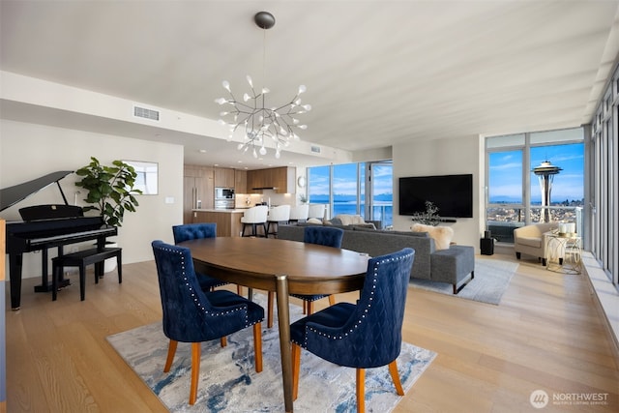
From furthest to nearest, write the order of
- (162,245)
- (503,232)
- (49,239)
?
1. (503,232)
2. (49,239)
3. (162,245)

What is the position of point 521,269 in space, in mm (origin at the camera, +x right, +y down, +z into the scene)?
(3590, 1063, 4789)

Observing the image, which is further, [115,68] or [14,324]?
[115,68]

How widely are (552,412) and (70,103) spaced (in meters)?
5.46

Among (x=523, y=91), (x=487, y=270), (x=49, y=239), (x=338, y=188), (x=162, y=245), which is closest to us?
(x=162, y=245)

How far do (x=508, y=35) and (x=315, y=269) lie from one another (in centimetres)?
276

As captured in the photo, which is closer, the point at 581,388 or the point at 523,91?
the point at 581,388

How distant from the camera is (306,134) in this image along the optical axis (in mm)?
6434

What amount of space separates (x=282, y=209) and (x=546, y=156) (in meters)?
6.18

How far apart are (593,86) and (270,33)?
14.0ft

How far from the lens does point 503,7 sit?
2.21 metres

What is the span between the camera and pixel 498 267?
4.88 metres

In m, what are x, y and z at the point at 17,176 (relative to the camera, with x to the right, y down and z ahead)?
(-4.12, -0.42, 4.00)

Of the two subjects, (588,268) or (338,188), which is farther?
(338,188)

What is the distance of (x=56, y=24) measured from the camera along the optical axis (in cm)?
242

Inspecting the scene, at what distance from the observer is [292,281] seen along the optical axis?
5.22ft

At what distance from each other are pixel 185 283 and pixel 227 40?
2.23 meters

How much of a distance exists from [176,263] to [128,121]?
11.5 ft

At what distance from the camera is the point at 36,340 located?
2.36m

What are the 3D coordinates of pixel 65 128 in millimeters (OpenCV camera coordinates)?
(-3789, -1216, 4395)

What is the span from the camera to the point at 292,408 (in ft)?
5.16

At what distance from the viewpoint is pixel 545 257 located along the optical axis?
4938mm

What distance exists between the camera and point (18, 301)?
3004 mm
